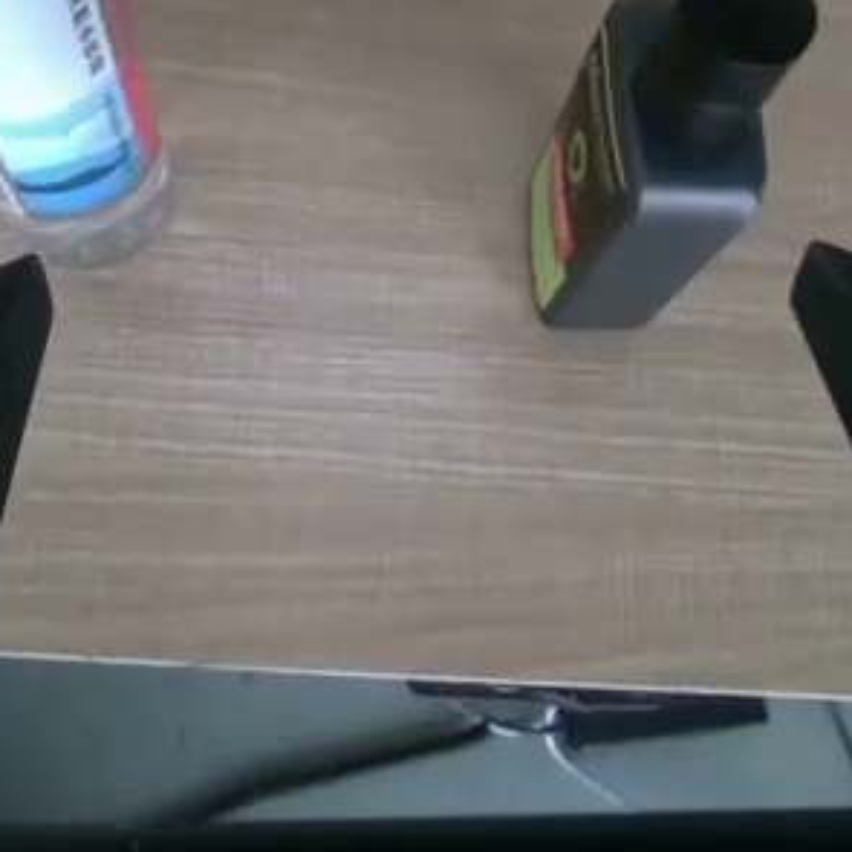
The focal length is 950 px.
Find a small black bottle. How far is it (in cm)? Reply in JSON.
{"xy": [651, 177], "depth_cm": 22.5}
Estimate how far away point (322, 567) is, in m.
0.289
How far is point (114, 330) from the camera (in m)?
0.311
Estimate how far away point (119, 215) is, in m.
0.281
